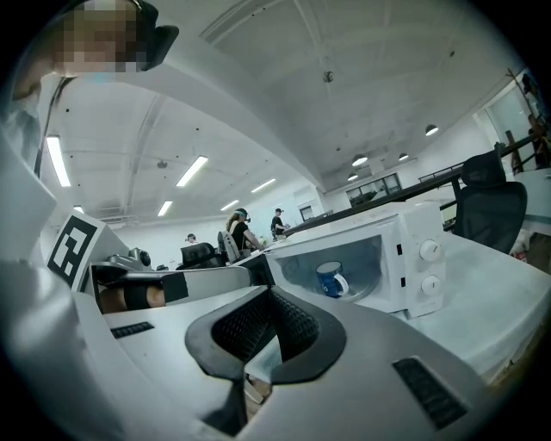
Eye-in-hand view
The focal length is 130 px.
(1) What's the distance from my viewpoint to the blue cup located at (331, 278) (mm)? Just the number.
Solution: 310
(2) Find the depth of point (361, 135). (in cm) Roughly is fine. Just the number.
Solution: 351
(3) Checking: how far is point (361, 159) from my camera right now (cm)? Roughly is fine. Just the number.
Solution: 344
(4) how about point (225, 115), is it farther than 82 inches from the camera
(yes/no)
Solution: no
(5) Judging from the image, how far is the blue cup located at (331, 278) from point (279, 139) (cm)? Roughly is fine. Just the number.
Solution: 186
